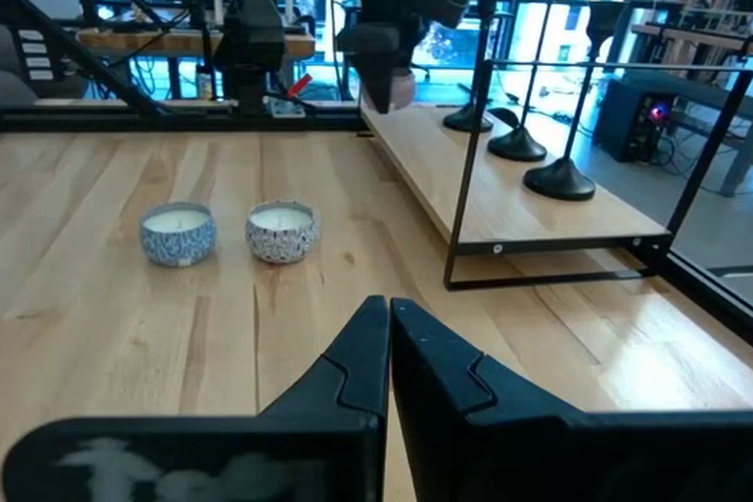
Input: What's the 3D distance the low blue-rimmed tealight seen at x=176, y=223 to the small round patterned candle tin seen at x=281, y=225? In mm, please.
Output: 89
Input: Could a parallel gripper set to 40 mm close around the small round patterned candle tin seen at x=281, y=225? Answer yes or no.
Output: no
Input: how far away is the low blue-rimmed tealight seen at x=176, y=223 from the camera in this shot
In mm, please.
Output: 400
